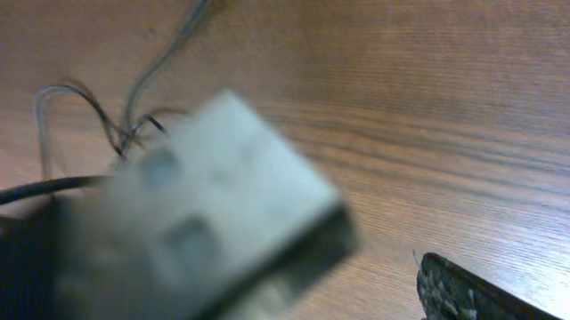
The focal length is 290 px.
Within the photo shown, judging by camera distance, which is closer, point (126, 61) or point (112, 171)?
point (126, 61)

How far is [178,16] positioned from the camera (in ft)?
0.689

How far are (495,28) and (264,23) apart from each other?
12.7 cm

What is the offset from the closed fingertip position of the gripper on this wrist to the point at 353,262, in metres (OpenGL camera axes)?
(0.049, -0.037, -0.105)

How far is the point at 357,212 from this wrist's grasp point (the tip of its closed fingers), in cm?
10.8

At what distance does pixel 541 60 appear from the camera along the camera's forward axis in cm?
13.6

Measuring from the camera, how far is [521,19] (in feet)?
0.444

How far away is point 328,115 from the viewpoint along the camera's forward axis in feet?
0.600

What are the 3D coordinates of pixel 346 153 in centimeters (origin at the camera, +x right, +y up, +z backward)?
(4.1, 0.4, -18.4)

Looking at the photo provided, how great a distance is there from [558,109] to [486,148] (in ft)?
0.109

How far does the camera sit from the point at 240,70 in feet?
0.658

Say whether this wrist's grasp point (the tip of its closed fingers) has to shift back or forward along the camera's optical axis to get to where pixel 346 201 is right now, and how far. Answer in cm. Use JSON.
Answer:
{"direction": "forward", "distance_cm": 9.7}

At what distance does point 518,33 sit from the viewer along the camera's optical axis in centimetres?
13.7

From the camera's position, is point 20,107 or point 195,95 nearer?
point 195,95

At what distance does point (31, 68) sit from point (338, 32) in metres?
0.317

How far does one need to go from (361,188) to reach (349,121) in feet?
0.143

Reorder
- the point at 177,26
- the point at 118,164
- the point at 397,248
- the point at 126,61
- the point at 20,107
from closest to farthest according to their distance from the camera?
1. the point at 397,248
2. the point at 177,26
3. the point at 126,61
4. the point at 118,164
5. the point at 20,107

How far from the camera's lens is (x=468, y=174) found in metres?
0.159

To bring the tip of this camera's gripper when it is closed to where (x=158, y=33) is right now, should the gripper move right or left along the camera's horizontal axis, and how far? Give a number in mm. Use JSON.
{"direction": "left", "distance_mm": 95}

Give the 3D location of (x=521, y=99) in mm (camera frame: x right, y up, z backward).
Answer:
(119, 30, -142)

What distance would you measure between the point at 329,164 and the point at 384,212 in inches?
1.84

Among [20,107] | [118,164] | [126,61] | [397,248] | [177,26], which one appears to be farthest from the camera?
[20,107]

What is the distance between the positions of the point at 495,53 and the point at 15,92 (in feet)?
1.433

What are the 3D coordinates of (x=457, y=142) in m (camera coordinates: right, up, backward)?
(0.096, 0.009, -0.158)

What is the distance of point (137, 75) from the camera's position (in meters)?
0.239

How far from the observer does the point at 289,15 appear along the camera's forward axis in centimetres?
17.8

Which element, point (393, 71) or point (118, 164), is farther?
point (118, 164)
